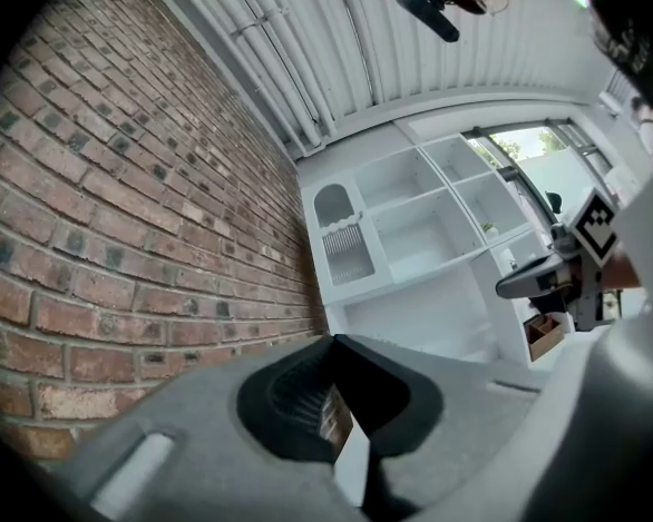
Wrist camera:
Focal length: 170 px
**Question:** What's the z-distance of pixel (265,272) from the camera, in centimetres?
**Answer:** Approximately 60.5 cm.

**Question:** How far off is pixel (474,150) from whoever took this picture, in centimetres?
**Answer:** Somewhere near 58.7 cm.

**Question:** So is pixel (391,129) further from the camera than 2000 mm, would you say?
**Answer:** no

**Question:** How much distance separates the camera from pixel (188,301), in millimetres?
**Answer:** About 305 mm.

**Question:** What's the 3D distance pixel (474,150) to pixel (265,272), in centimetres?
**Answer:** I get 115.9 cm.

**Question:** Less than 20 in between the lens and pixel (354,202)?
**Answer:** no

